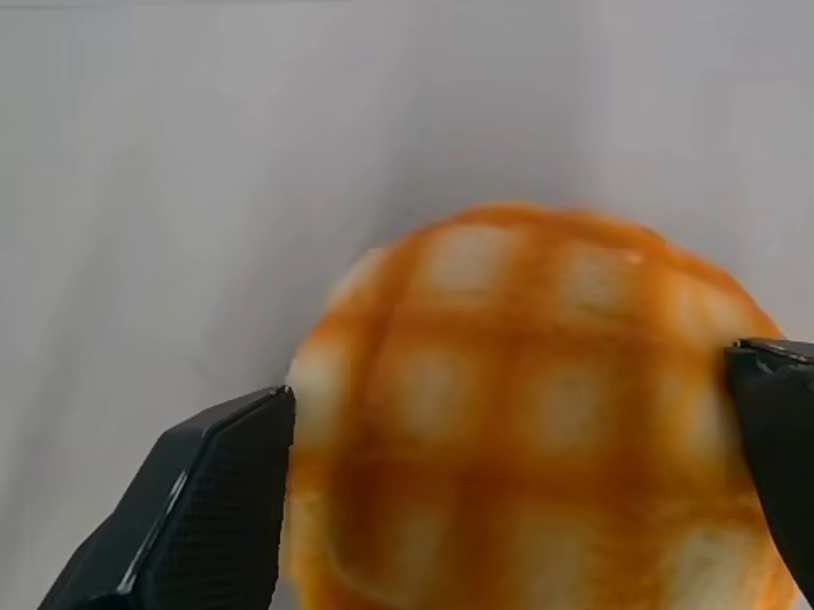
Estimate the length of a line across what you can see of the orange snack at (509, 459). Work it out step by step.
True span ~ 6.2 cm
Edge pixels: (290, 469), (738, 449)
Span in the image = sqrt((738 - 290)**2 + (469 - 449)**2) = 448 px
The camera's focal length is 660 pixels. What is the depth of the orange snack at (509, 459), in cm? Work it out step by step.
Distance = focal length * true span / span in the image = 660 * 6.2 / 448 = 9.1 cm
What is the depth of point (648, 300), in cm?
9.4
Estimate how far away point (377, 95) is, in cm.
14.3
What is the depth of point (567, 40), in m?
0.15
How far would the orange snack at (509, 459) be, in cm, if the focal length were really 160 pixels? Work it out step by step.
Distance = focal length * true span / span in the image = 160 * 6.2 / 448 = 2.2 cm
